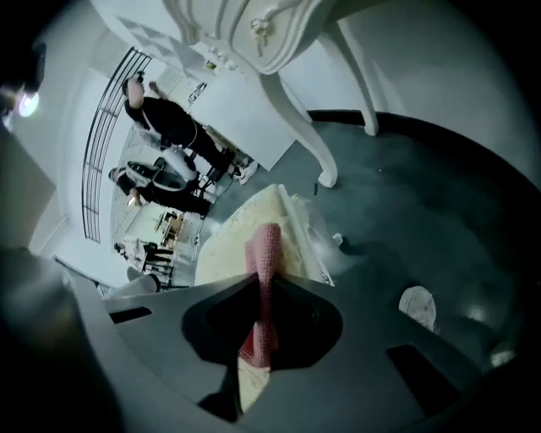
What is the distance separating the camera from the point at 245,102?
27.56 inches

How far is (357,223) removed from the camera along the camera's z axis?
1.412 ft

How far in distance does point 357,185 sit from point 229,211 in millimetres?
1179

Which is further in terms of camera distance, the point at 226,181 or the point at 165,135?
the point at 226,181

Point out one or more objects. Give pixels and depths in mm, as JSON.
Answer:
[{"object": "seat", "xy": [232, 250], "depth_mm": 166}, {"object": "cloth", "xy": [269, 245], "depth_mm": 98}]

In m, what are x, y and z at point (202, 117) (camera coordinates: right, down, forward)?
(-0.428, -0.614, 0.663)

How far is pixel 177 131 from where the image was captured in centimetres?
83.1

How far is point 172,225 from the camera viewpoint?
11.252 ft

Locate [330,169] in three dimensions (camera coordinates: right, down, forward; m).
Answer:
(0.256, -0.172, 0.477)

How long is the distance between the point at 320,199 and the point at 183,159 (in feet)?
4.191

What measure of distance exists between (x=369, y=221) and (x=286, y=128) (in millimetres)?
439

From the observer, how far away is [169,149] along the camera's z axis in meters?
0.943

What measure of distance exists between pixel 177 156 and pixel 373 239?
4.998ft

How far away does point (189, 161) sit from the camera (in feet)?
3.795

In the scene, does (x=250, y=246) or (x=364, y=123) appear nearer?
(x=250, y=246)

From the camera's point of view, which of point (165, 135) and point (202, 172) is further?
point (202, 172)

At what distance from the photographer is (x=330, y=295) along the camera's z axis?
62mm

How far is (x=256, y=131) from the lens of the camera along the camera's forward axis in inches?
33.17
